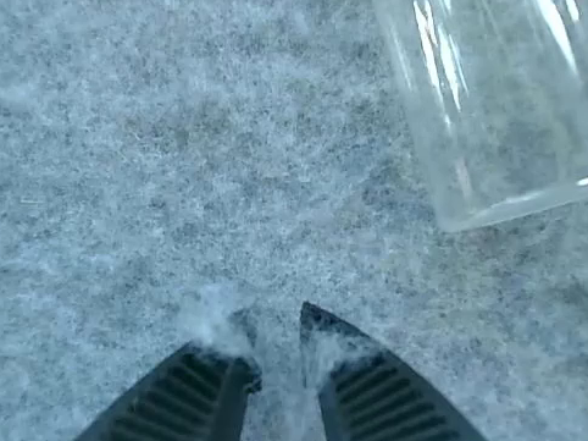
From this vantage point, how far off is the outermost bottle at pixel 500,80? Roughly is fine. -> Maybe 5 inches.
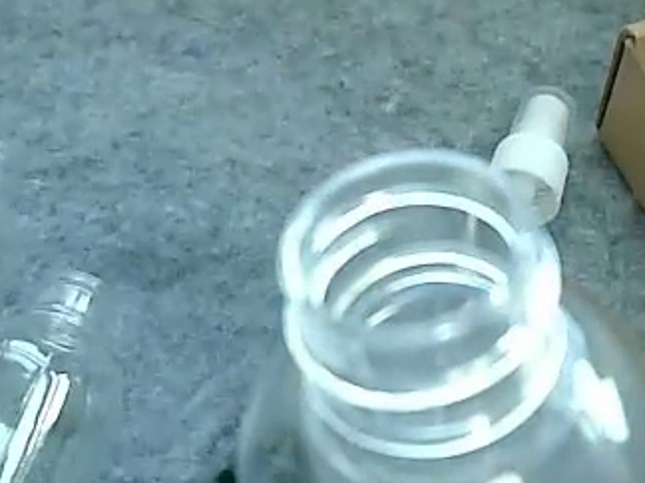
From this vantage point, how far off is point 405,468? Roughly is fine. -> Maybe 3 inches.
